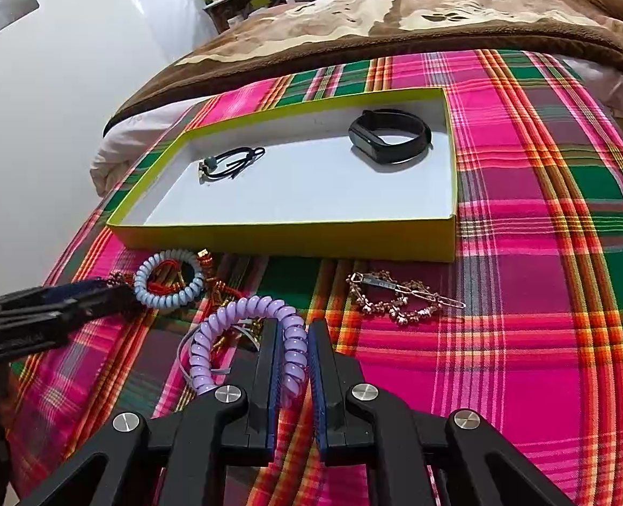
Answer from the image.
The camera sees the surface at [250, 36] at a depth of 93.5 cm.
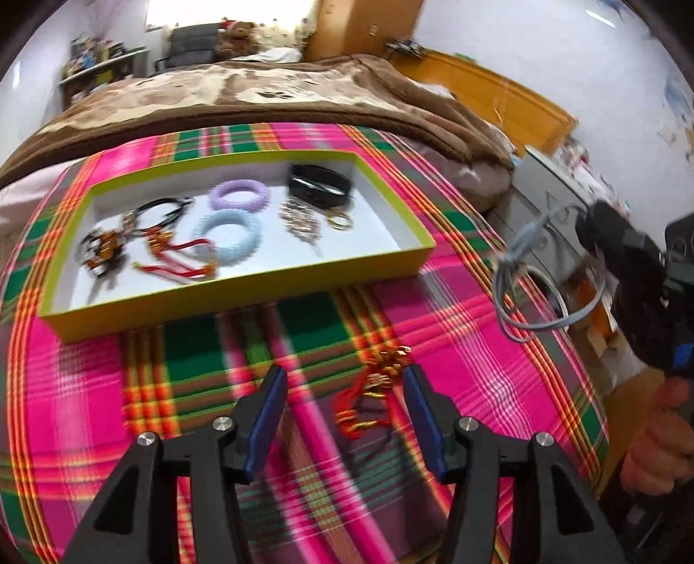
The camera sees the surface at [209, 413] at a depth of 11.6 cm.
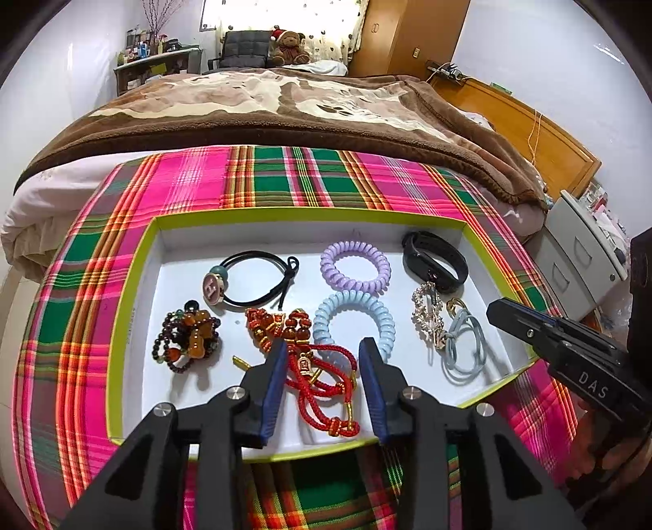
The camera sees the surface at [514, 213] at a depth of 58.3 cm.
